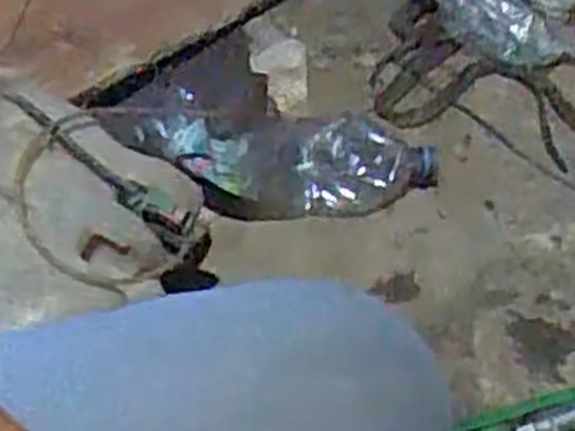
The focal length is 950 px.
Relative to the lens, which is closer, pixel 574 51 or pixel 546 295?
pixel 546 295

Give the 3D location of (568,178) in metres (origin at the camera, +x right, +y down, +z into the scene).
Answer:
(0.300, -0.040, 0.999)

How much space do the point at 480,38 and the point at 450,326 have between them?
405mm

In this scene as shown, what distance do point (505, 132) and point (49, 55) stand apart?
479mm

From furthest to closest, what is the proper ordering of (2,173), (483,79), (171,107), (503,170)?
(483,79) > (503,170) > (171,107) > (2,173)

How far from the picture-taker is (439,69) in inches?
43.98

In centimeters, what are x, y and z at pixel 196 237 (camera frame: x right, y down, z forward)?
(-7.5, 1.9, 79.6)

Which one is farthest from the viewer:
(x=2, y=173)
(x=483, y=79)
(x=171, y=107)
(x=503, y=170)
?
(x=483, y=79)

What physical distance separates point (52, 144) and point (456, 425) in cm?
40.0

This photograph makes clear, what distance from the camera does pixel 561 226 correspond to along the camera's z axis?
965 mm

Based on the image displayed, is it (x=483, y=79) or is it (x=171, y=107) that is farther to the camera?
(x=483, y=79)

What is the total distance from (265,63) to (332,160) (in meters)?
0.20

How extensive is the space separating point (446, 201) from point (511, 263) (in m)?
0.09

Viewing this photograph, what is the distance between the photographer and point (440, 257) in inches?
36.31

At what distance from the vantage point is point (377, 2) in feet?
3.89

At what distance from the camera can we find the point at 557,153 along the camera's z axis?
1.01 m

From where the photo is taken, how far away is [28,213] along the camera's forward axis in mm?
767

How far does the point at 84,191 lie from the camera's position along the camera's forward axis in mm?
786

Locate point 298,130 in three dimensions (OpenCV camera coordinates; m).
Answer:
(0.011, -0.086, 0.963)

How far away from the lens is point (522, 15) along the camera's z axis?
1126mm

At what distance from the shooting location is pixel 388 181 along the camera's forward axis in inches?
38.08

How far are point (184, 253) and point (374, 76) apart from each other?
43.6cm

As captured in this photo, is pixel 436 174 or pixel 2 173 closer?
pixel 2 173
